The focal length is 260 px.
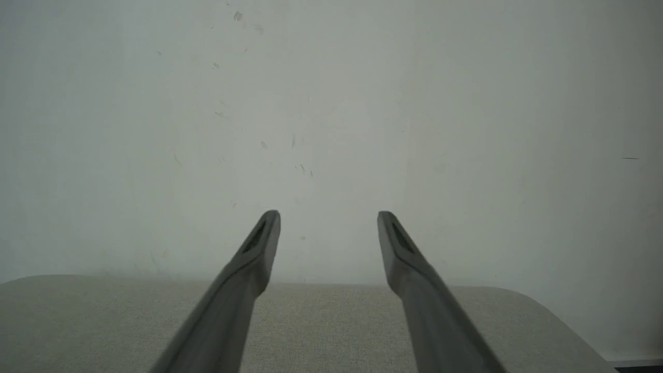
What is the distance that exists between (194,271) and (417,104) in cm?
62.3

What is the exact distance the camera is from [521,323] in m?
0.36

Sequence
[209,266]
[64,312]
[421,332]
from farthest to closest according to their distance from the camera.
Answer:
[209,266] → [64,312] → [421,332]

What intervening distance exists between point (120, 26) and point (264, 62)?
0.998ft

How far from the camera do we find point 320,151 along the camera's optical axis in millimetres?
504

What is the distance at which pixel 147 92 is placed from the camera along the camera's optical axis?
508 millimetres

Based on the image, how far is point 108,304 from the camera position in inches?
15.56

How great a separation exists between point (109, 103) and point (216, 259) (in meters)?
0.41

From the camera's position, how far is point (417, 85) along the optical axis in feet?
1.50

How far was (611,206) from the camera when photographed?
46.9 centimetres

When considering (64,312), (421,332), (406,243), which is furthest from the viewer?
(64,312)

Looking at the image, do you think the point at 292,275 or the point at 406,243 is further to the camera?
the point at 292,275

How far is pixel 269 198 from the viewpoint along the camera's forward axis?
54.1cm

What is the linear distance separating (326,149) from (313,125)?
0.05 m

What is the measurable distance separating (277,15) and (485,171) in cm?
48.2

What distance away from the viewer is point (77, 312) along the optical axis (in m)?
0.38

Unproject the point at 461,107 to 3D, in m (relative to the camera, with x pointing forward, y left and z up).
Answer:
(0.457, -0.239, 0.141)

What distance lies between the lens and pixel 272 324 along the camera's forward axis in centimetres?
36.1

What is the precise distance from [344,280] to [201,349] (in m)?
0.55

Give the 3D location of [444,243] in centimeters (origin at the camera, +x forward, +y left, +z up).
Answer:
(52.6, -23.7, -12.3)

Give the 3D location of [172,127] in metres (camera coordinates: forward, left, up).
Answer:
(0.521, 0.328, 0.120)

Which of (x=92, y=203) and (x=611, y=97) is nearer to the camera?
(x=611, y=97)
